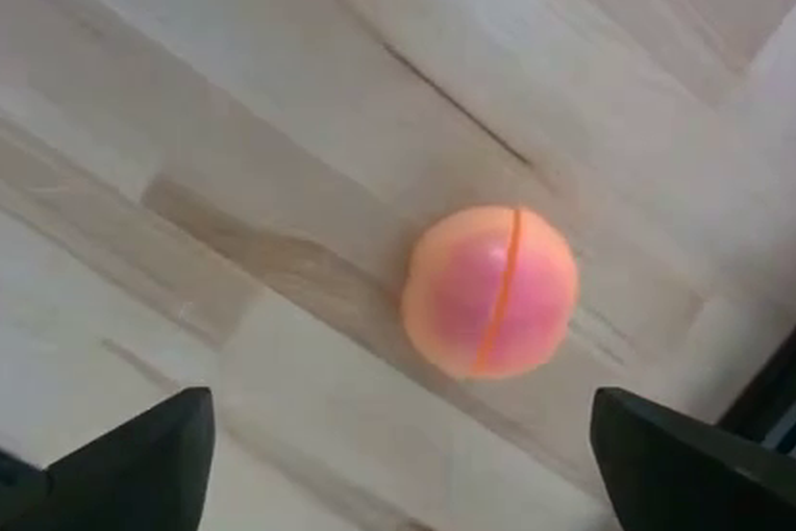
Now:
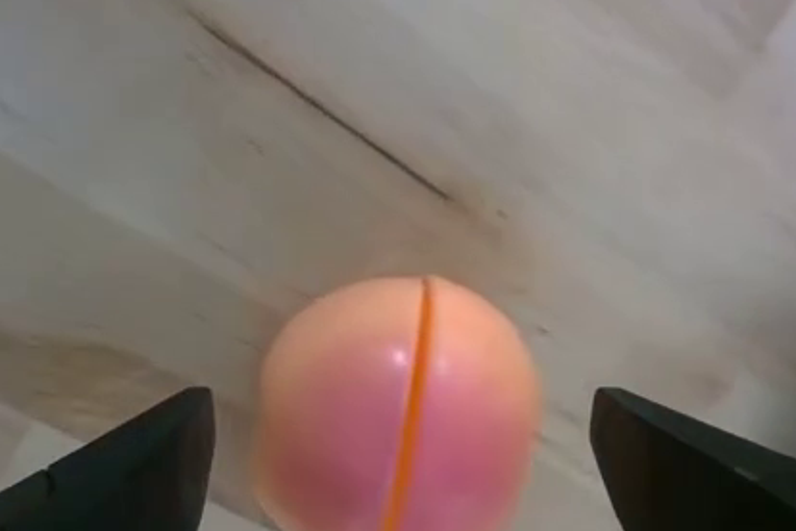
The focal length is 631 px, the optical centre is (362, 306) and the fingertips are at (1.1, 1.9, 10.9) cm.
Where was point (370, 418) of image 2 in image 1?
[483, 277]
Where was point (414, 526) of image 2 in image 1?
[501, 343]
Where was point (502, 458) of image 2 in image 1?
[553, 314]
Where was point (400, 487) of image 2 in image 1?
[497, 319]
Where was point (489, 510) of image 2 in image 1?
[540, 343]
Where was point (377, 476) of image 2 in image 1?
[484, 310]
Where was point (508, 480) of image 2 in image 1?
[556, 328]
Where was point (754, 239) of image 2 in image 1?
[732, 205]
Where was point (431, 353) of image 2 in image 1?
[520, 244]
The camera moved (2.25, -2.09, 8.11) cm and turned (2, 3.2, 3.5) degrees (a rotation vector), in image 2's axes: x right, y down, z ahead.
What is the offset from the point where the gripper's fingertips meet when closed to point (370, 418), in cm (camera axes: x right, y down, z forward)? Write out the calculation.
In image 1: (483, 277)
Lens distortion: small
Without the rotation = (483, 277) rotated by (-2, -3.2, -3.5) degrees = (445, 293)
Disparity in y = 293 - 418 = -125 px
Pixels from centre = 293 - 306 = -13 px
Depth = (focal length * move down - pixels from centre * move ahead) / disparity = (631 * (-2.09) - (-13) * 8.11) / (-125) = (-1318.79 - (-105.43)) / (-125) = -1213.36 / (-125) = 9.7 cm
Right of the camera = (x - centre x) * depth / focal length = (370 - 362) * 9.7 / 631 = 0.1 cm
Down from the camera = (y - centre y) * depth / focal length = (418 - 306) * 9.7 / 631 = 1.7 cm
From the fingertips = (right, down, depth) - fingertips = (0.1, 1.7, 9.7) - (1.1, 1.9, 10.9) = (-1.0, -0.2, -1.2) cm
Would the fingertips close on that exact spot? yes
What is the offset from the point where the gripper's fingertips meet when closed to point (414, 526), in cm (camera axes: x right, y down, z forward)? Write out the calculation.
In image 1: (501, 343)
Lens distortion: small
Without the rotation = (501, 343) rotated by (-2, -3.2, -3.5) degrees = (467, 357)
Disparity in y = 357 - 526 = -169 px
Pixels from centre = 357 - 306 = 51 px
Depth = (focal length * move down - pixels from centre * move ahead) / disparity = (631 * (-2.09) - 51 * 8.11) / (-169) = (-1318.79 - 413.61) / (-169) = -1732.4 / (-169) = 10.3 cm
Right of the camera = (x - centre x) * depth / focal length = (414 - 362) * 10.3 / 631 = 0.8 cm
Down from the camera = (y - centre y) * depth / focal length = (526 - 306) * 10.3 / 631 = 3.6 cm
From the fingertips = (right, down, depth) - fingertips = (0.8, 3.6, 10.3) - (1.1, 1.9, 10.9) = (-0.3, 1.7, -0.6) cm
Would the fingertips close on that exact spot? maybe
